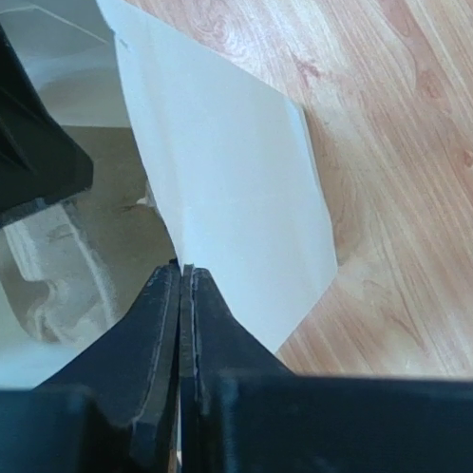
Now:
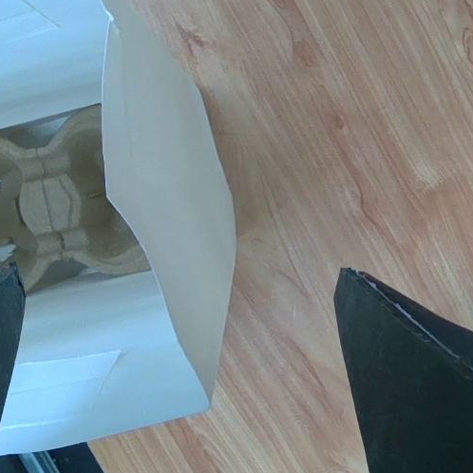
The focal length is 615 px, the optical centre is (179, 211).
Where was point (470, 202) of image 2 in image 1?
out of view
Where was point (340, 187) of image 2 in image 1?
[466, 230]
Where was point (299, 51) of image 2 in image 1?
[424, 81]
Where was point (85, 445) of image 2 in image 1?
out of view
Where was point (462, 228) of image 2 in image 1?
out of view
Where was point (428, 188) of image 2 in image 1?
out of view
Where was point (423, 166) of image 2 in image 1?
out of view
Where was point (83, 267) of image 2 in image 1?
hidden
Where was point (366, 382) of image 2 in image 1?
on the gripper
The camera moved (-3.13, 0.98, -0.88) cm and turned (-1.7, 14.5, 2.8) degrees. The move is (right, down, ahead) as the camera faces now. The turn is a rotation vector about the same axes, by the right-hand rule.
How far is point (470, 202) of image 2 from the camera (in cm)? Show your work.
Match in image 1: out of view, so can't triangulate
Depth by eye ~ 39.9 cm
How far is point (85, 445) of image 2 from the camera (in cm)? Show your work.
Match in image 1: out of view, so can't triangulate
Depth by eye ~ 43.9 cm
